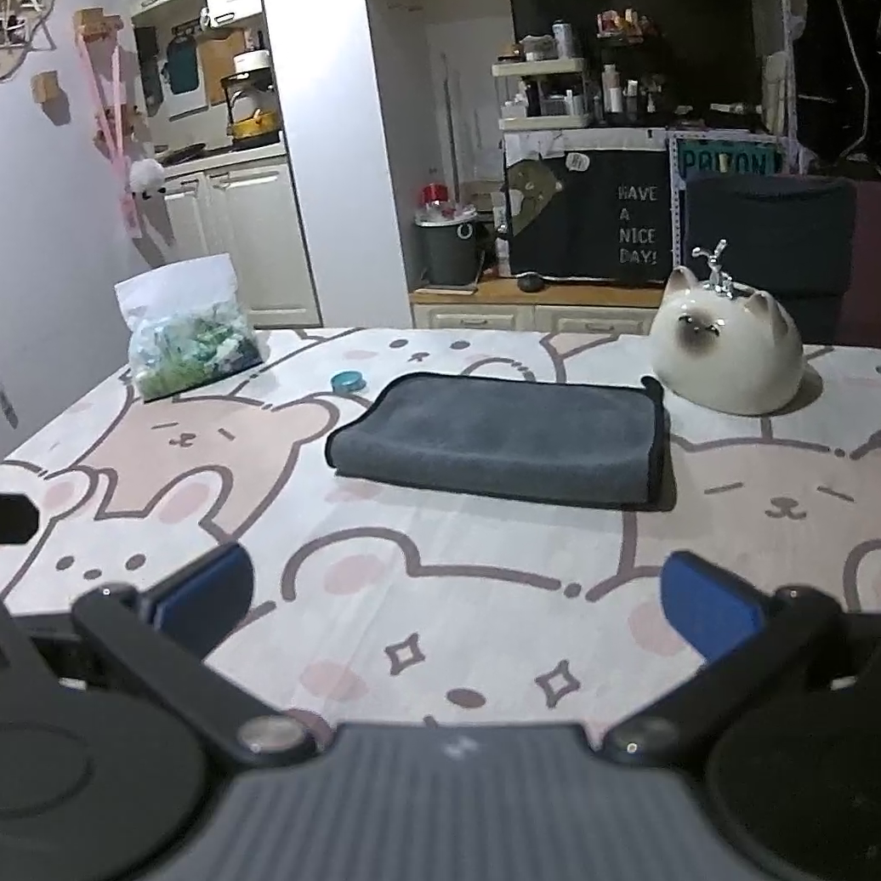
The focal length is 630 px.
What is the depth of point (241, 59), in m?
2.246
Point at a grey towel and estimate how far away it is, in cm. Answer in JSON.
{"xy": [499, 438], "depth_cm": 58.7}
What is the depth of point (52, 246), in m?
1.032
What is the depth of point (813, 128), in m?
1.665
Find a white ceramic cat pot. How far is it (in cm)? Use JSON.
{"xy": [725, 346], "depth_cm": 57.1}
